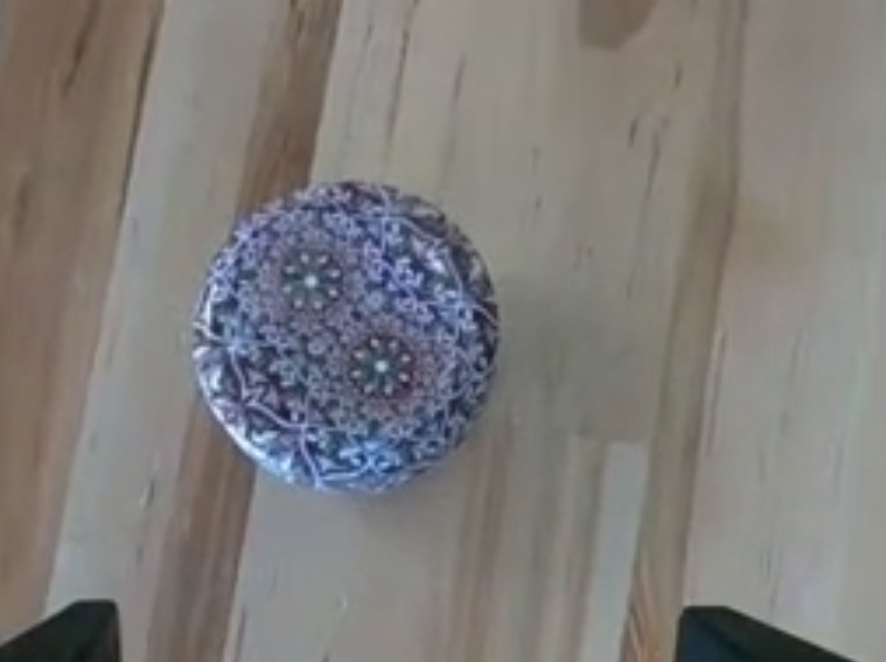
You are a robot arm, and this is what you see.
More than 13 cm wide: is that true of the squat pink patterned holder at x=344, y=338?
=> nope
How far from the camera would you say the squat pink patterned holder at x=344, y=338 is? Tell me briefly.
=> Roughly 22.7 cm from the viewpoint.
